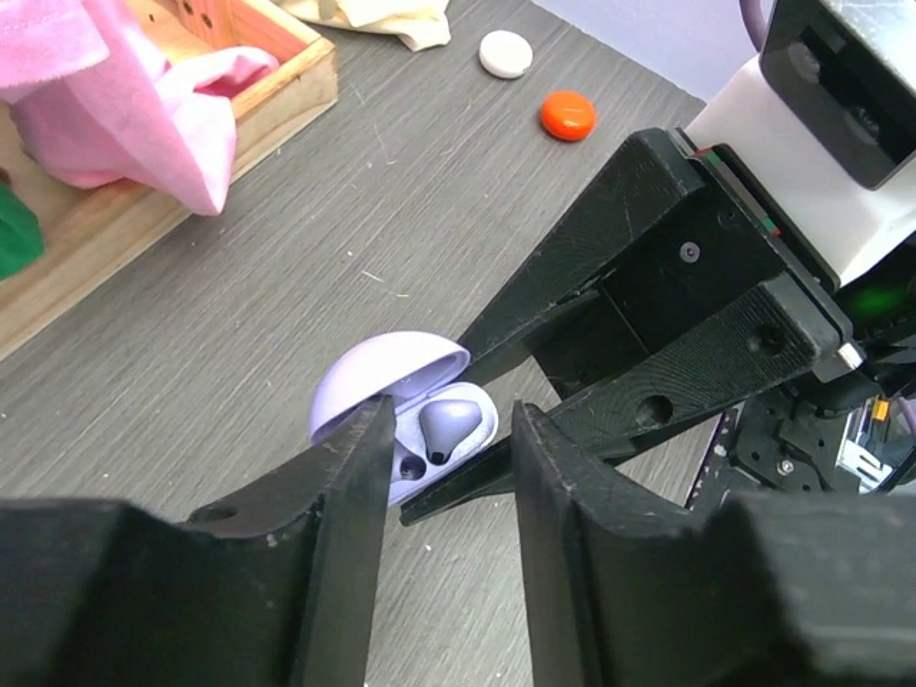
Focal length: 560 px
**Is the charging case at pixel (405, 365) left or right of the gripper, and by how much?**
Left by 1.1 centimetres

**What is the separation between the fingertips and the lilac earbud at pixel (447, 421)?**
0.3 centimetres

